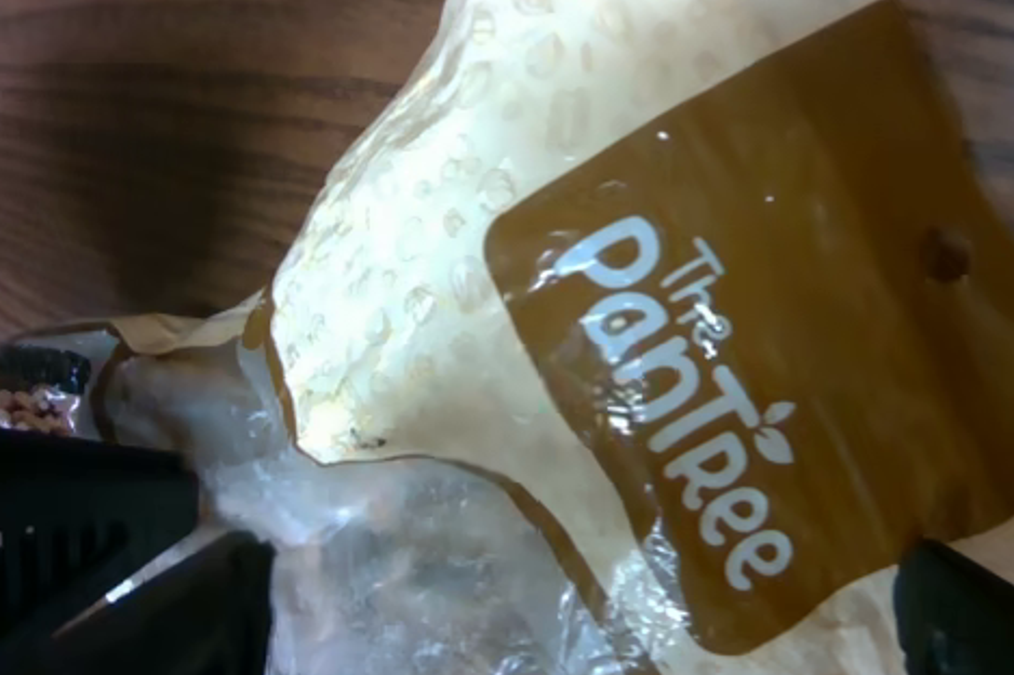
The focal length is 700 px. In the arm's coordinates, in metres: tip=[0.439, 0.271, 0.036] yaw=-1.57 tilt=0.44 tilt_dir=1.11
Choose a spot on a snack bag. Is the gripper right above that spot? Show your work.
Snack bag: pixel (662, 351)
Spot straight below the gripper: (633, 527)
Offset right in the image ≈ 0.004 m
Offset up in the image ≈ 0.029 m
Image right, in the arm's axes = (cos(yaw), sin(yaw)) = (cos(-1.57), sin(-1.57)) = (0.001, -1.000)
Image up, in the arm's axes = (-sin(yaw), cos(yaw)) = (1.000, 0.001)
Move = offset right * image right + offset up * image up = 0.004 * (0.001, -1.000) + 0.029 * (1.000, 0.001) = (0.029, -0.004) m
Goal = tip + move = (0.439, 0.271) + (0.029, -0.004) = (0.468, 0.267) m
Distance to move = sqrt(0.029^2 + (-0.004)^2) = 0.029 m
Lined up (within 0.02 m)? 0.029 >= 0.02, so no
